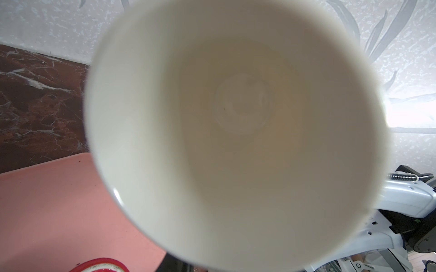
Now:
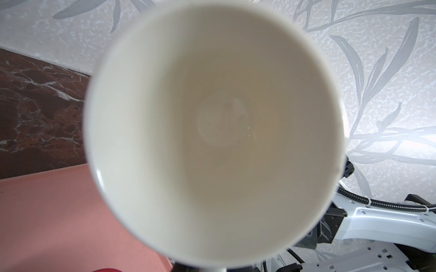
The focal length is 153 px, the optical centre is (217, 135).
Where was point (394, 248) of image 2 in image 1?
[379, 214]
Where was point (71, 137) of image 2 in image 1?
[51, 130]
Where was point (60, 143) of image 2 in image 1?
[39, 137]
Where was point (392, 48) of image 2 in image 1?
[391, 10]
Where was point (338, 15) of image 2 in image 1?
out of view
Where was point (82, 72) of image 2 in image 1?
[55, 56]
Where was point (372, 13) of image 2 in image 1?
out of view
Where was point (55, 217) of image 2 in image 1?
[44, 212]
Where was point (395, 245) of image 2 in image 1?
[380, 211]
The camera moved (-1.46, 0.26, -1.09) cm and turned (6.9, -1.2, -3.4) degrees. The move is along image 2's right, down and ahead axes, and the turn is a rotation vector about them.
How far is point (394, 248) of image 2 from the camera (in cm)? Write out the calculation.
Match in image 1: (379, 214)
Lens distortion: small, but non-square pixels can throw off triangulation
Depth ≈ 29.5 cm
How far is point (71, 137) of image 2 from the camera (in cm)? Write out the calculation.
Match in image 1: (51, 130)
Lens distortion: small
Corrected for the turn = (51, 130) rotated by (-6.9, 1.2, 3.4) degrees = (58, 139)
Shift in x = 58 − 71 = -13 px
Pixels from centre = 58 − 217 = -159 px
Depth = (focal length × move right − pixels from centre × move ahead) / shift = (153 × (-1.46) − (-159) × (-1.09)) / (-13) = (-223.38 − 173.31) / (-13) = -396.69 / (-13) = 30.5 cm
